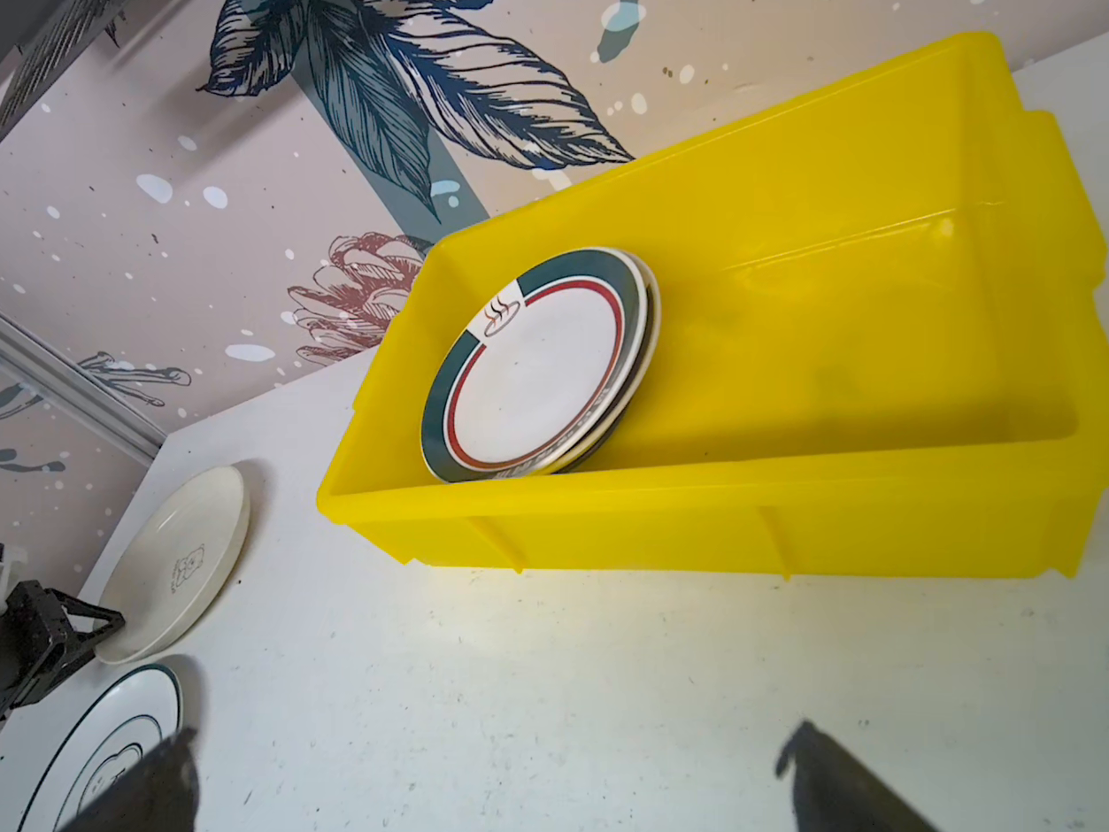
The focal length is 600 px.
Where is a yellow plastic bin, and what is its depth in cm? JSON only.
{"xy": [799, 535], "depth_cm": 25.2}
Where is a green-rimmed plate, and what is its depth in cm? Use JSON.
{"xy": [532, 370], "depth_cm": 40.3}
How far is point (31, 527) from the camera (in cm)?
75.2
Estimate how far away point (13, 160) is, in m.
0.590
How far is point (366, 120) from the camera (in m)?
0.514
